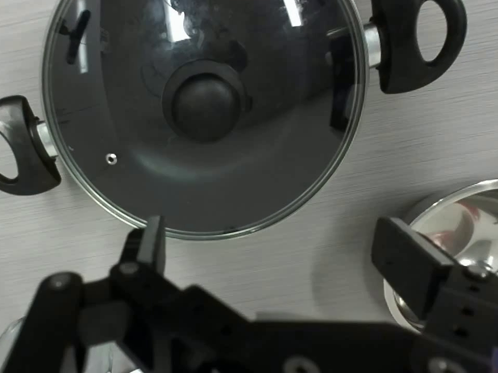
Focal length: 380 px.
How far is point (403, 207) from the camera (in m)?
0.44
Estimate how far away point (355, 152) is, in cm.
42.0
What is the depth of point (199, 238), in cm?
33.7
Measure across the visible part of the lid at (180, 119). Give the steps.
Real span ≈ 24.3 cm
Edges: (46, 119), (358, 119)
Span in the image = 358 - 46 = 312 px
